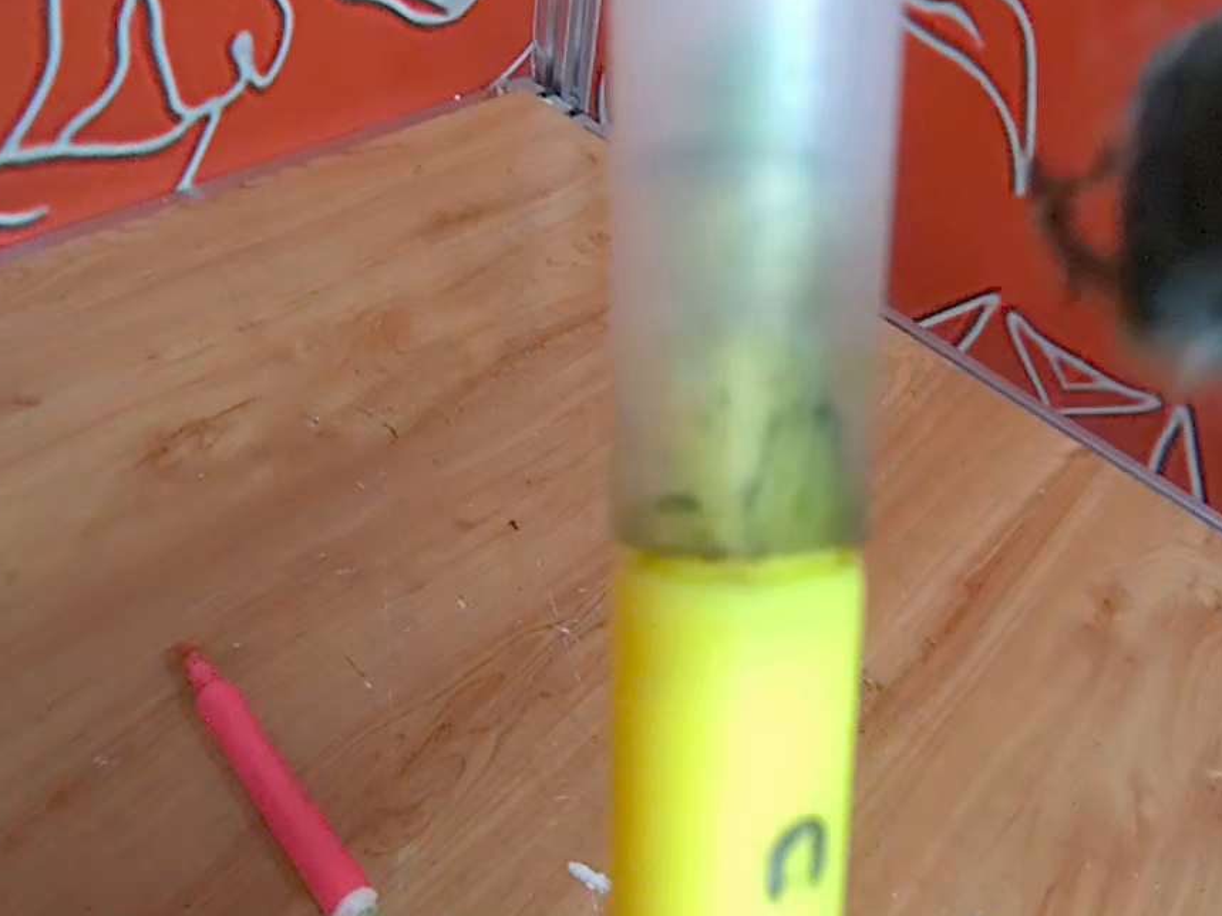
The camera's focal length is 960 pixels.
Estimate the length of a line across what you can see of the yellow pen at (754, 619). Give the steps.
Real size ≈ 1.3 cm
Opposite edges: (614, 619), (859, 620)
Size in pixels = √((859 − 614)² + (620 − 619)²) = 245 px
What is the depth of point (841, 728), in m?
0.054
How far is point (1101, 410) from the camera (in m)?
0.622
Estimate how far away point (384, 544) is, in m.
0.407
